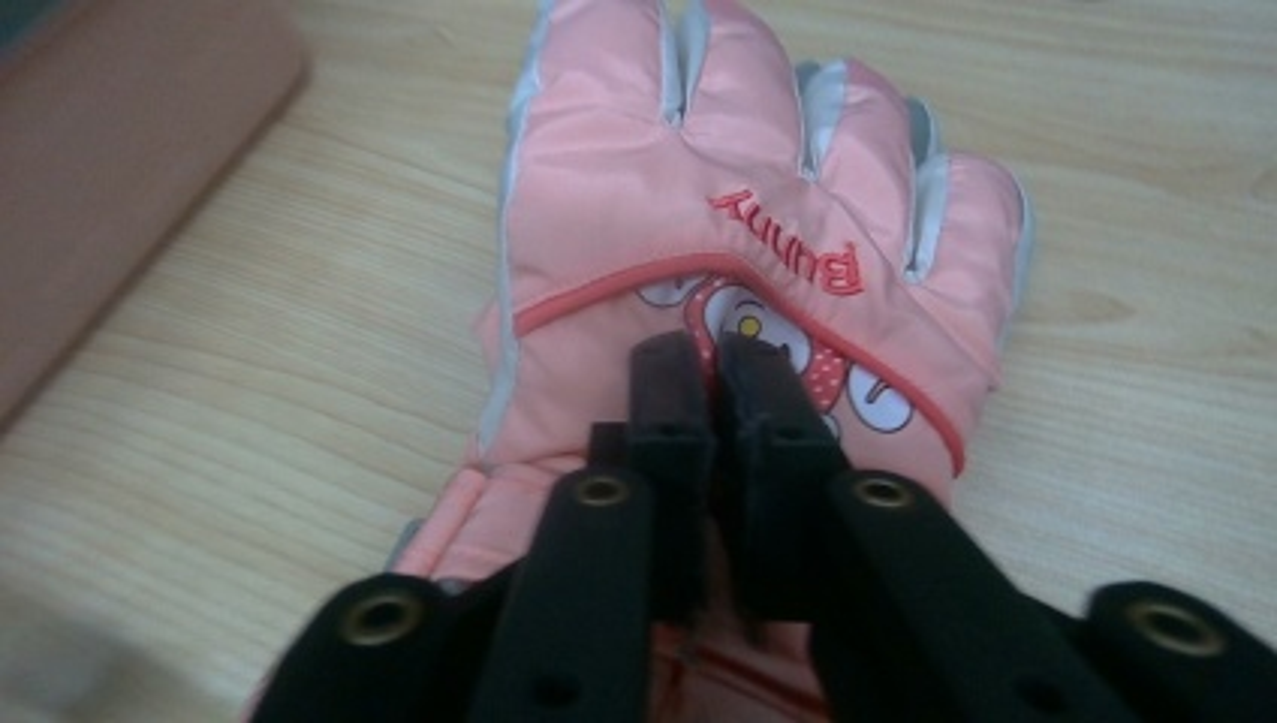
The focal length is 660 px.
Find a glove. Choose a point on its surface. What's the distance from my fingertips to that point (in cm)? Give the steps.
Where the fingertips would meet: at (689, 399), depth ≈ 11.2 cm
Glove: at (739, 197), depth ≈ 12.8 cm
Forward = object depth - fingertip depth = 12.8 - 11.2 = 1.6 cm
Right of the fingertips ≈ 1.1 cm
Down from the fingertips ≈ -3.8 cm
Distance = √(forward² + right² + down²) = √(1.6² + 1.1² + (-3.8)²) = 4.3 cm
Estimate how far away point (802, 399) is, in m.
0.09
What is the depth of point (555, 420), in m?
0.12
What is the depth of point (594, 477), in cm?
7.5
